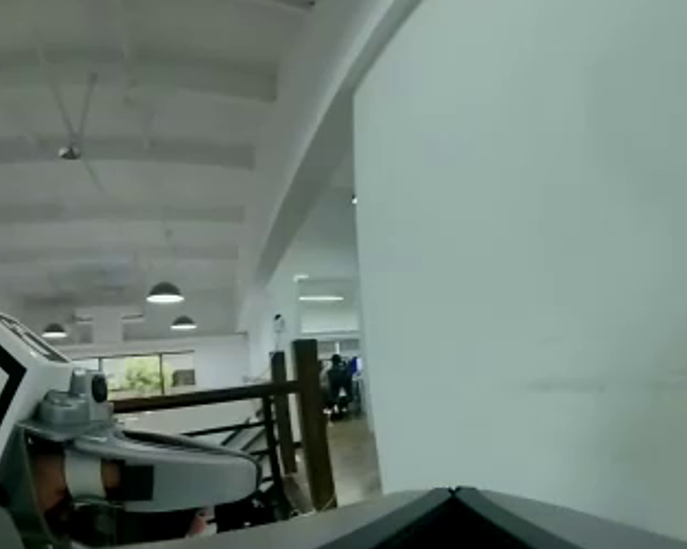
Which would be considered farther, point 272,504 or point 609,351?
point 272,504

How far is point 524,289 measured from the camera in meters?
0.47

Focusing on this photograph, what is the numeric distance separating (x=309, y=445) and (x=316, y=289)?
8.811 ft

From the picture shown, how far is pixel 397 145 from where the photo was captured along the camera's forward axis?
904mm

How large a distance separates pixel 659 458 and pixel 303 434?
6.256 feet

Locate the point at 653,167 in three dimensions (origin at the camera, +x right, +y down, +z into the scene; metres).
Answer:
(0.354, -0.151, 0.281)

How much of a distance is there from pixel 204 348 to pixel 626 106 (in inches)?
192.50

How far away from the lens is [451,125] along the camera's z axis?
0.68m

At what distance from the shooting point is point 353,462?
2.98 metres

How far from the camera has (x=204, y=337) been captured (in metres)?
4.55

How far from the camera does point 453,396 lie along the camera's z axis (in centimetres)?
61.9

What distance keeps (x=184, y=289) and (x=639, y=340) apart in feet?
16.80

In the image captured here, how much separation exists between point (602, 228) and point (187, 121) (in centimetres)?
373.6

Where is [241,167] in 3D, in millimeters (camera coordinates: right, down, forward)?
(-1136, -1165, 3784)

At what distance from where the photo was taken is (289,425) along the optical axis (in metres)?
2.78

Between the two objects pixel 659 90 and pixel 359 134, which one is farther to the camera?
pixel 359 134

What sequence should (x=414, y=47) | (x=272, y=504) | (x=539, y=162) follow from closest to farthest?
(x=539, y=162) → (x=414, y=47) → (x=272, y=504)

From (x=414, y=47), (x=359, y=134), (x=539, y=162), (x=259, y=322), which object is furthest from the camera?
(x=259, y=322)

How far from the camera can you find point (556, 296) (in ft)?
1.34

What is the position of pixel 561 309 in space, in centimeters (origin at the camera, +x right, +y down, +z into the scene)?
(30.6, 4.3, 40.0)

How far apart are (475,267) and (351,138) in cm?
121.0

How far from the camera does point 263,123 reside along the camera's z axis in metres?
3.39
